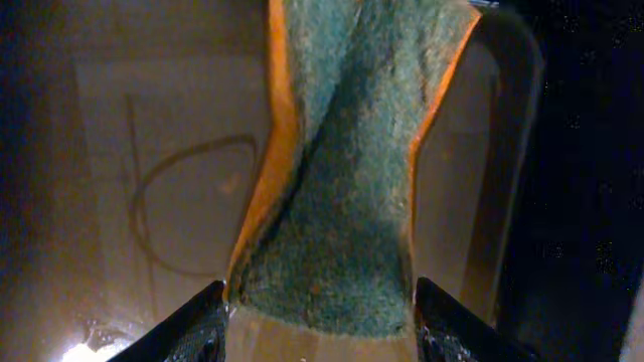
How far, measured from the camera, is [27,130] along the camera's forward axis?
0.107 meters

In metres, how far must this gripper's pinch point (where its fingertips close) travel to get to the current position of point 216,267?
0.040

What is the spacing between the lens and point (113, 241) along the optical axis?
0.369 ft

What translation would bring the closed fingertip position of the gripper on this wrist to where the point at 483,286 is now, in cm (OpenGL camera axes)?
(5.8, -0.3, -1.9)

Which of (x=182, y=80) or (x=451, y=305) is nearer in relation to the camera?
(x=451, y=305)

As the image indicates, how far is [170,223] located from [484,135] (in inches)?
4.33

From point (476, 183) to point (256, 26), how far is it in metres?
0.089

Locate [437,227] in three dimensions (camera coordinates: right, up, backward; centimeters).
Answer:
(3.9, -1.6, -11.2)

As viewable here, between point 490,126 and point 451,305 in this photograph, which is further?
point 490,126

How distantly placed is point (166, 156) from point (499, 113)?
0.111m

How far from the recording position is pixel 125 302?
115 mm

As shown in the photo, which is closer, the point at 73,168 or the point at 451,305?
the point at 451,305

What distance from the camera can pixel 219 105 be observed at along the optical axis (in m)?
0.107

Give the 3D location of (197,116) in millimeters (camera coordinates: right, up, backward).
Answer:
(-41, 22, -107)

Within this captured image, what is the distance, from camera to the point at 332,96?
8.7 cm

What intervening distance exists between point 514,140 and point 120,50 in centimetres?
13.2

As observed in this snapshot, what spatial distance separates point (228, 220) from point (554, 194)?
0.357 feet

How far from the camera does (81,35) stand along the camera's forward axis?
0.104 metres

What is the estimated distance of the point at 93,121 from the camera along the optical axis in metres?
0.107

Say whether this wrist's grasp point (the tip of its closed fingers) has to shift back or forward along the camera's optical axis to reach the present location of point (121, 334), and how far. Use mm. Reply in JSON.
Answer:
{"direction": "forward", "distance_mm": 21}

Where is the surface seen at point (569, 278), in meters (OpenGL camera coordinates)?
(0.083, -0.033, -0.109)

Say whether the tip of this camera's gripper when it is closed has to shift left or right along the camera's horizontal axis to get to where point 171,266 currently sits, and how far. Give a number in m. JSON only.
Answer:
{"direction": "left", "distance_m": 0.052}

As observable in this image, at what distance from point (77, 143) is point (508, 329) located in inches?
6.39

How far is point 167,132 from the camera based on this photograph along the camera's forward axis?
0.353ft

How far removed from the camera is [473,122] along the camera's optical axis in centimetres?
10.7
